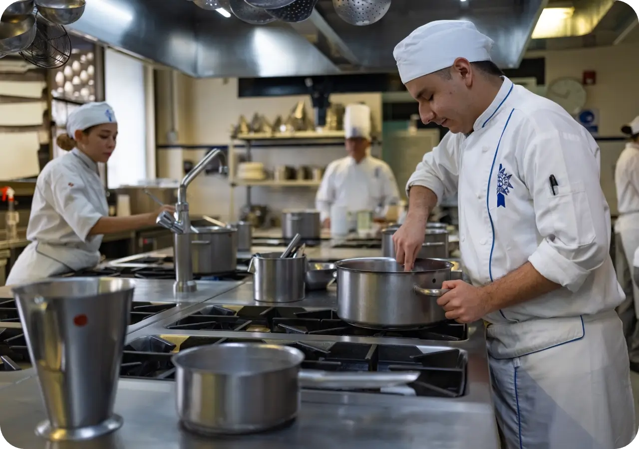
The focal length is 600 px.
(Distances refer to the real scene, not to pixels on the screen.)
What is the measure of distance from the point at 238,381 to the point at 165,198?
4.50m

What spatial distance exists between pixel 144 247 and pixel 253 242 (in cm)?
165

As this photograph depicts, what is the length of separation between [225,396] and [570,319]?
2.92ft

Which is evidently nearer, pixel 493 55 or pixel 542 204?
pixel 542 204

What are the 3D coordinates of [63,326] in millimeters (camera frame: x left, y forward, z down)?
(320, 754, 127)

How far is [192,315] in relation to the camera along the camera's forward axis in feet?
5.00

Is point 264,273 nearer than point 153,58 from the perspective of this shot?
Yes

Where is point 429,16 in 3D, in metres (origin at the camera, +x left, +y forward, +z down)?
(-0.46, 2.54, -0.88)

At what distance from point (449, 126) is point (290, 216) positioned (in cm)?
203

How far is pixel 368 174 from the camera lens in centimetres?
508

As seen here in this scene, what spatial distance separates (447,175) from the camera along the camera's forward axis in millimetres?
1824

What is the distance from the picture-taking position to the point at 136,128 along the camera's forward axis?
6.34 meters

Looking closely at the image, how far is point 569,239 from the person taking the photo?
122cm

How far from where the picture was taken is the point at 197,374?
0.78 meters

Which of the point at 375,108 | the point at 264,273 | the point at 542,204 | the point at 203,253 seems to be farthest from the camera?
the point at 375,108

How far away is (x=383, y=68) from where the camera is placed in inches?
114

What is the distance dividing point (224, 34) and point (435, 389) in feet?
7.42

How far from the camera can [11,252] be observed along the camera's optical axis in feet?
11.6

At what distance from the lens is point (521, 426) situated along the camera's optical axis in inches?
53.4

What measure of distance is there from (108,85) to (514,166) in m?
5.21

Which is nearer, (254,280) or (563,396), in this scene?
(563,396)

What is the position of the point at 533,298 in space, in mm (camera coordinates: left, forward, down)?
(-466, 1312, 160)

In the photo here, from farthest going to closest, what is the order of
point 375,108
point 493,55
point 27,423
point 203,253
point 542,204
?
point 375,108 > point 493,55 > point 203,253 > point 542,204 > point 27,423
